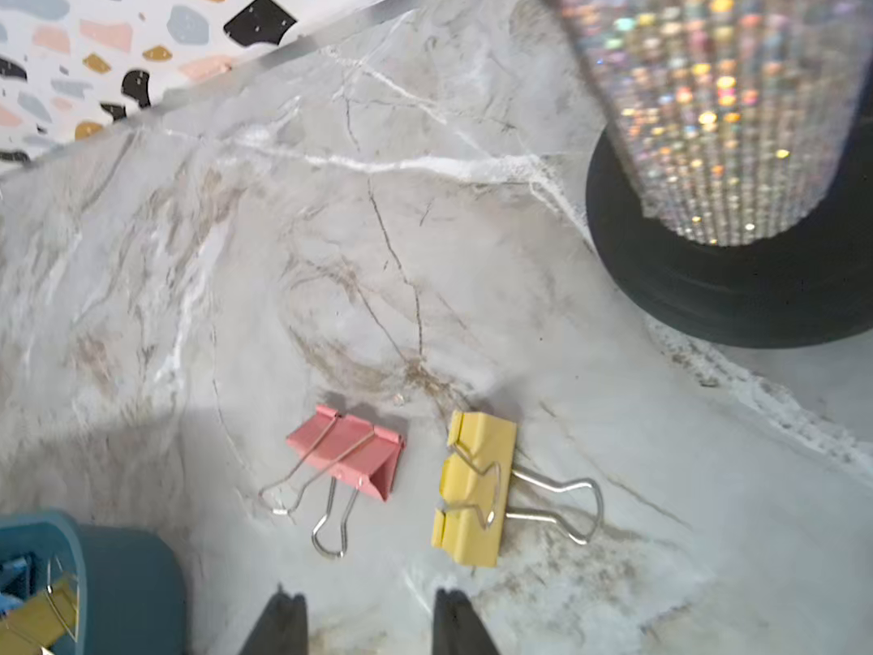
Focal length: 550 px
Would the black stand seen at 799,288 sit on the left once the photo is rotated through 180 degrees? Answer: yes
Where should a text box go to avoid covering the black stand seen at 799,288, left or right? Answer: left
